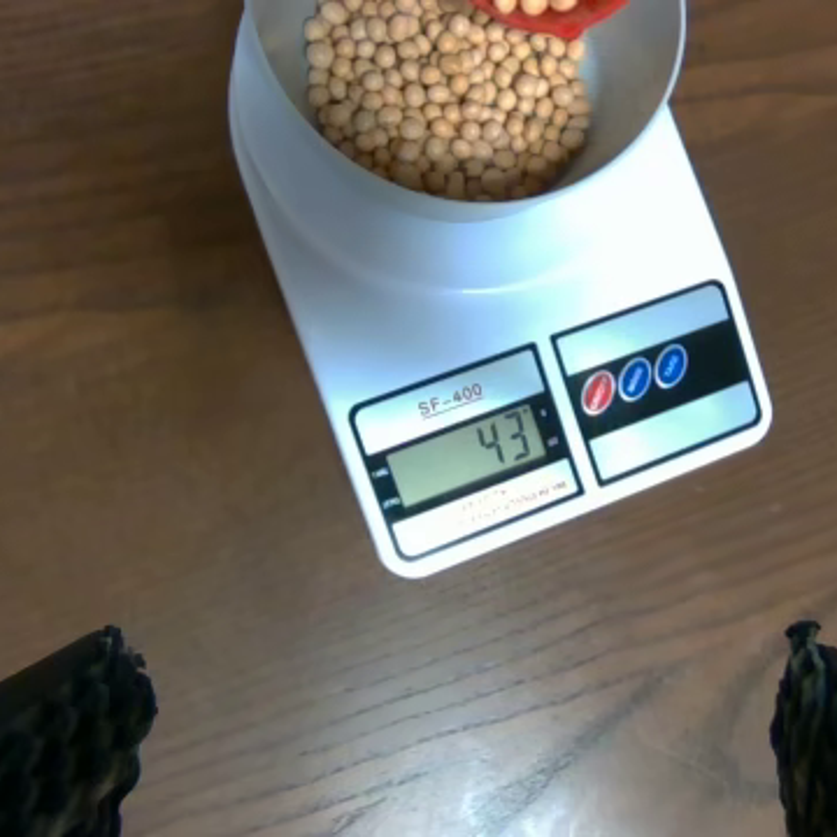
<question>Sighting down the gripper, is the scale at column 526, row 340 within 0.5 in of that line? Return a boolean.</question>
<answer>false</answer>
<question>How far must you still advance to be level with the display in inches? A rough figure will do.</question>
<answer>6</answer>
<question>Gripper pointing at the display with under 0.9 in of offset from its axis? Return a boolean.</question>
<answer>false</answer>
